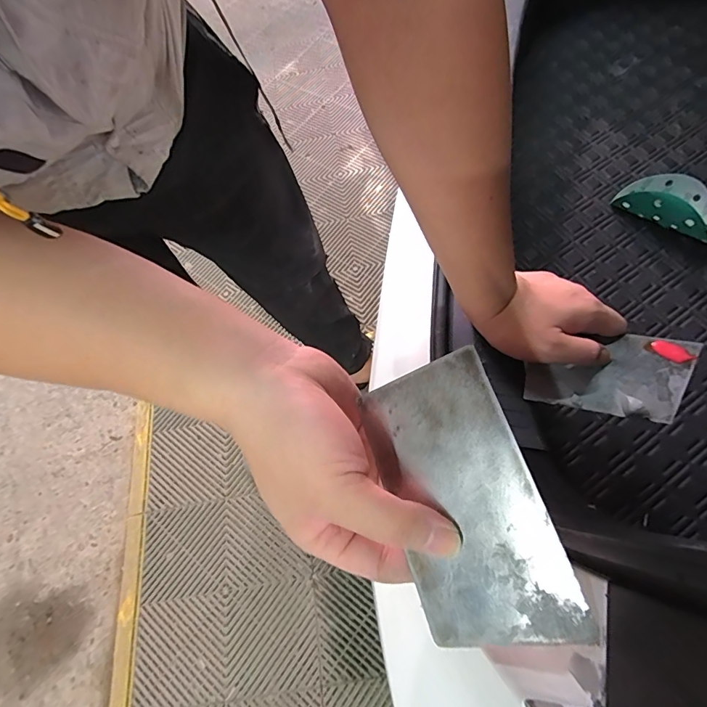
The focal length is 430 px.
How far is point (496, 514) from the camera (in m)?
0.209
